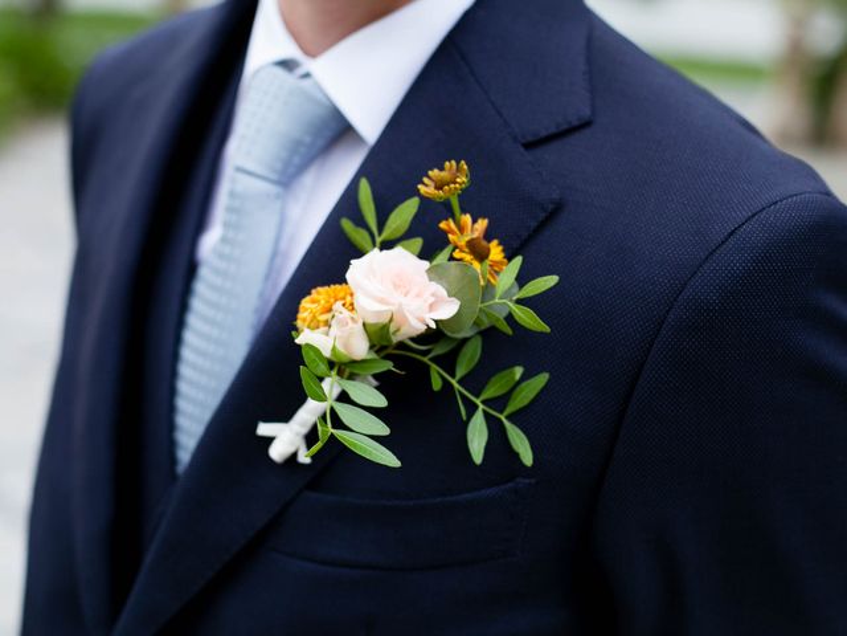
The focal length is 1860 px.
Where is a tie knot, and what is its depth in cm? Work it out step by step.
Position in the image: (283, 125)
Edges: (256, 174), (310, 77)
Span in pixels = √((310 - 256)² + (174 - 77)²) = 111 px
Actual span ≈ 4.9 cm
Distance from the camera = focal length × actual span / span in pixels = 1860 × 4.9 / 111 = 82.1 cm
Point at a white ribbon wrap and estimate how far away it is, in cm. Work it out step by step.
Position in the image: (295, 428)
Edges: (270, 457), (336, 383)
Span in pixels = √((336 - 270)² + (457 - 383)²) = 99 px
Actual span ≈ 4.1 cm
Distance from the camera = focal length × actual span / span in pixels = 1860 × 4.1 / 99 = 77.0 cm
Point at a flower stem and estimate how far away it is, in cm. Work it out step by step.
Position in the image: (451, 382)
Edges: (395, 350), (506, 420)
Span in pixels = √((506 - 395)² + (420 - 350)²) = 131 px
Actual span ≈ 5.1 cm
Distance from the camera = focal length × actual span / span in pixels = 1860 × 5.1 / 131 = 72.4 cm
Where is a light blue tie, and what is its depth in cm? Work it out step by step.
Position in the image: (245, 240)
Edges: (178, 471), (297, 77)
Span in pixels = √((297 - 178)² + (471 - 77)²) = 412 px
Actual span ≈ 18.1 cm
Distance from the camera = focal length × actual span / span in pixels = 1860 × 18.1 / 412 = 81.7 cm
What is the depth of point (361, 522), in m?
0.77
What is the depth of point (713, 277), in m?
0.71
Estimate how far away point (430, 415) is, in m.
0.76
